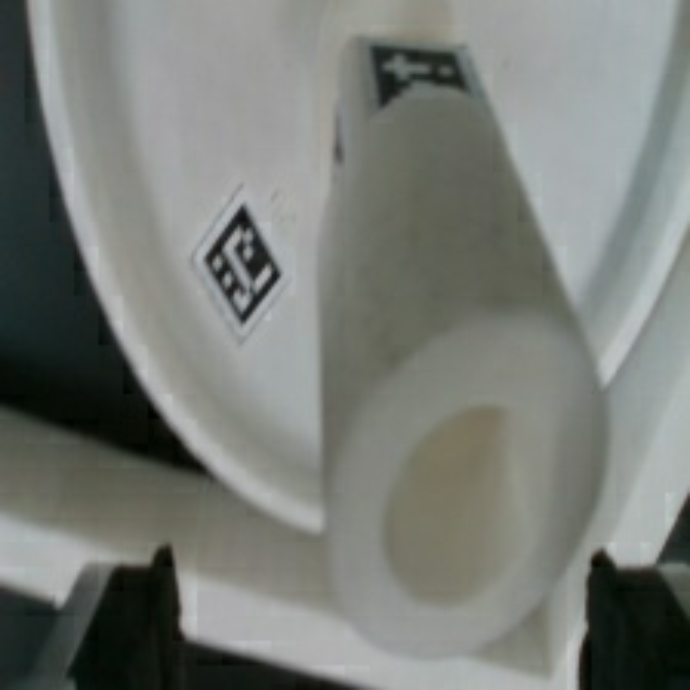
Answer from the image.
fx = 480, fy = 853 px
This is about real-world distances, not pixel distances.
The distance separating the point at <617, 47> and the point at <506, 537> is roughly 11.7 cm.
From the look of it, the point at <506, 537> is 7.9 cm from the camera.
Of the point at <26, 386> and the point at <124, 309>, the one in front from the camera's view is the point at <124, 309>.
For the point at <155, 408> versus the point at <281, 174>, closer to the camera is the point at <281, 174>.
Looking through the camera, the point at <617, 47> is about 15.3 cm away.
